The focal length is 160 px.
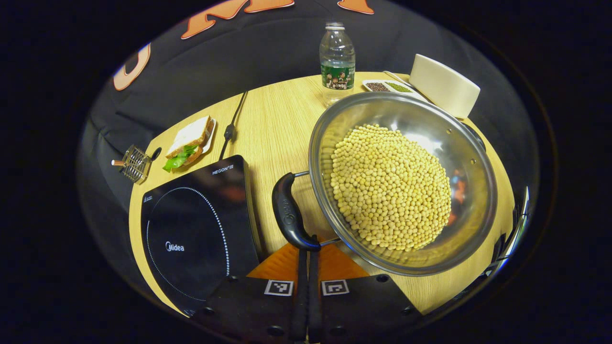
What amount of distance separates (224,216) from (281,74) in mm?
498

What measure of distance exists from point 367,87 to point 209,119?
40.0 centimetres

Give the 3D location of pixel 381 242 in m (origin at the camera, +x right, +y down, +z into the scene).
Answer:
(0.081, 0.084, 0.131)

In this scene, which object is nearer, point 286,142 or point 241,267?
point 241,267

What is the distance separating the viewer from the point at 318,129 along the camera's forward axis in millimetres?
149

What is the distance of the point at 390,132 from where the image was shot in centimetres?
20.5

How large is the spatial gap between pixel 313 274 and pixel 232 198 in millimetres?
120

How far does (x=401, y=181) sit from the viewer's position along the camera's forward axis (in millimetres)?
166

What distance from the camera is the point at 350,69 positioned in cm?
18.8

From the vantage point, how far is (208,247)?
120 millimetres

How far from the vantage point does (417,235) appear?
0.420 ft

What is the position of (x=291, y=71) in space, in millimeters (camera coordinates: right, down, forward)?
(-47, -386, 395)

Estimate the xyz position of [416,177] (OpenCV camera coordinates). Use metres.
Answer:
(0.148, 0.007, 0.164)

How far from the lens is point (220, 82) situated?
0.36m

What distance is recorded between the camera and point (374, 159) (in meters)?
0.18

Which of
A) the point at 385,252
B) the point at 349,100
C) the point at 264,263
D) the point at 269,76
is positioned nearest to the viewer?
the point at 264,263

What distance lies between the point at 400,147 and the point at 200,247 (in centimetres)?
30.2

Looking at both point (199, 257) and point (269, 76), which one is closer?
point (199, 257)

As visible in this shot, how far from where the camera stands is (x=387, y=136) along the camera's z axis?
20.2cm

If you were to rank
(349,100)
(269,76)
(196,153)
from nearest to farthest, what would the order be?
(349,100) < (196,153) < (269,76)

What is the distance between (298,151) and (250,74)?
393 millimetres

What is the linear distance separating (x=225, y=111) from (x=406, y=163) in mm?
429

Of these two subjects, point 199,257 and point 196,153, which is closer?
point 199,257
